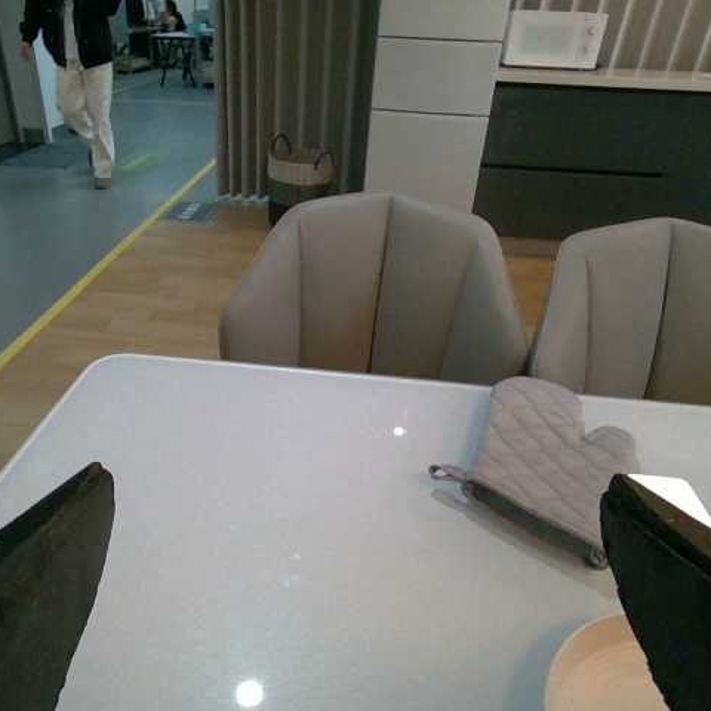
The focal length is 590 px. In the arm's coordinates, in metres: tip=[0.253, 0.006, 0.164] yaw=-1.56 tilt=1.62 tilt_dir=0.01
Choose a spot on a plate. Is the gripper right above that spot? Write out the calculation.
Plate: pixel (599, 673)
Going straight down, the gripper lands: below the picture
Error right in the picture ≈ 0.220 m
Error up in the picture ≈ 0.196 m
Picture right, in the arm's axes = (cos(yaw), sin(yaw)) = (cos(-1.56), sin(-1.56)) = (0.011, -1.000)
Picture up, in the arm's axes = (-sin(yaw), cos(yaw)) = (1.000, 0.011)
Move = error right * picture right + error up * picture up = 0.220 * (0.011, -1.000) + 0.196 * (1.000, 0.011) = (0.198, -0.218) m
New position = tip + move = (0.253, 0.006) + (0.198, -0.218) = (0.451, -0.212) m
Length of the move = sqrt(0.198^2 + (-0.218)^2) = 0.294 m
Lined up (within 0.02 m)? 0.294 >= 0.02, so no
